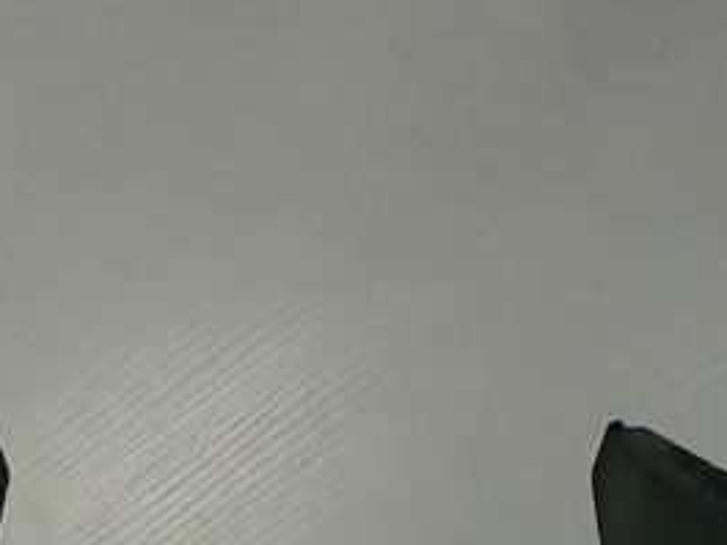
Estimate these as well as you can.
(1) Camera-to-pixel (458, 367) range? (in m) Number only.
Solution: 0.34
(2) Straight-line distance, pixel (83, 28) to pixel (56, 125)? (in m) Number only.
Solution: 0.04
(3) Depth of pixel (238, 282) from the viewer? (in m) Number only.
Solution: 0.37
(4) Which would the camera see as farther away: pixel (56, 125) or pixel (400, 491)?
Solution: pixel (56, 125)
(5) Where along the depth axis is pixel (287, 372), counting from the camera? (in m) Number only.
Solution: 0.36
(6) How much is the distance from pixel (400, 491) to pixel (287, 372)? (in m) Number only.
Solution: 0.05
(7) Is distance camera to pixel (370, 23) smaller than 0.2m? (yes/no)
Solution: No
